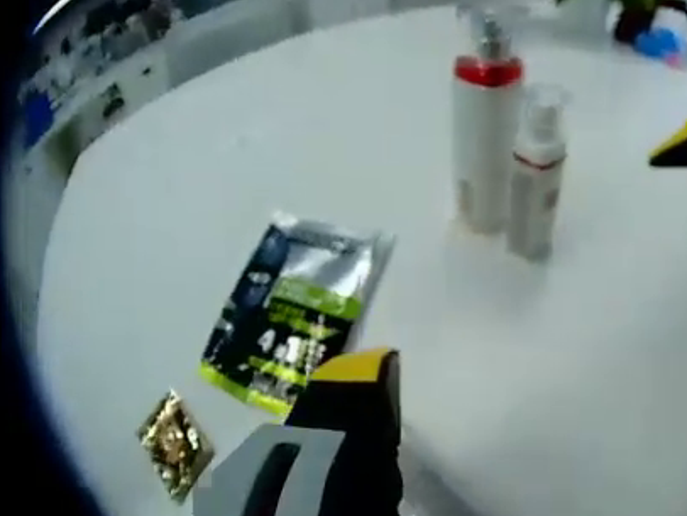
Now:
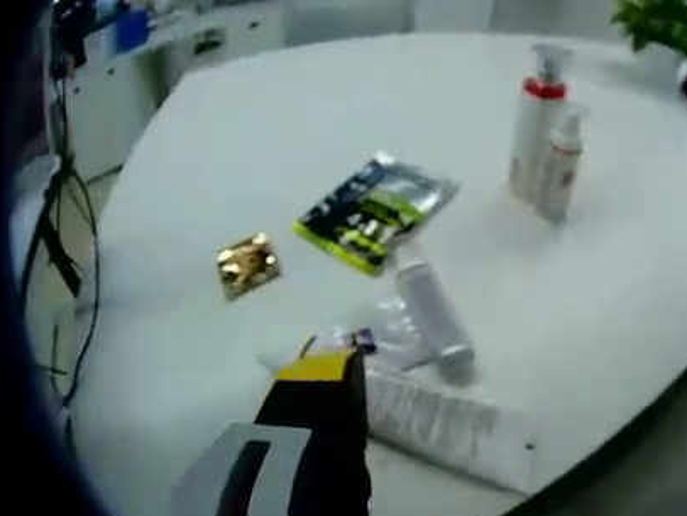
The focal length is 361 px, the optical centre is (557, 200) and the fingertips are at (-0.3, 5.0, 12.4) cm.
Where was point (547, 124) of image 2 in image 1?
[506, 126]
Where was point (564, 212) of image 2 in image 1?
[548, 242]
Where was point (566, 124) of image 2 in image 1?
[536, 122]
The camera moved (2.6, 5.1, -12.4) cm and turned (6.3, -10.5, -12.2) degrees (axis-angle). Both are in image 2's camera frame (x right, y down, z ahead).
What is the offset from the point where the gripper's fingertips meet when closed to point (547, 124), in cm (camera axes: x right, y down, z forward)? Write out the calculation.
In image 1: (506, 126)
Lens distortion: small
With the camera's turn undone = (506, 126) rotated by (-6.3, 10.5, 12.2) degrees = (585, 165)
Shift in y = 165 − 124 = 41 px
Pixels from centre = 165 − 200 = -35 px
Depth = (focal length × move down − pixels from centre × move ahead) ÷ shift = (361 × 5.1 − (-35) × (-12.4)) ÷ 41 = (1841.1 − 434) ÷ 41 = 1407.1 ÷ 41 = 34.3 cm
Right of the camera ≈ -1.0 cm
Down from the camera ≈ -7.4 cm
From the fingertips = (right, down, depth) − fingertips = (-1.0, -7.4, 34.3) − (-0.3, 5.0, 12.4) = (-0.7, -12.4, 21.9) cm
Between the fingers? no
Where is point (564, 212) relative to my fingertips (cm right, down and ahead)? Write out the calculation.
In image 1: (548, 242)
Lens distortion: small
With the camera's turn undone = (548, 242) rotated by (-6.3, 10.5, 12.2) degrees = (601, 288)
Shift in y = 288 − 212 = 76 px
Pixels from centre = 288 − 200 = 88 px
Depth = (focal length × move down − pixels from centre × move ahead) ÷ shift = (361 × 5.1 − 88 × (-12.4)) ÷ 76 = (1841.1 − (-1091.2)) ÷ 76 = 2932.3 ÷ 76 = 38.6 cm
Right of the camera = (x − centre x) × depth ÷ focal length = (564 − 557) × 38.6 ÷ 361 = 0.7 cm
Down from the camera = (y − centre y) × depth ÷ focal length = (212 − 200) × 38.6 ÷ 361 = 1.3 cm
From the fingertips = (right, down, depth) − fingertips = (0.7, 1.3, 38.6) − (-0.3, 5.0, 12.4) = (1.0, -3.7, 26.2) cm
Between the fingers? no
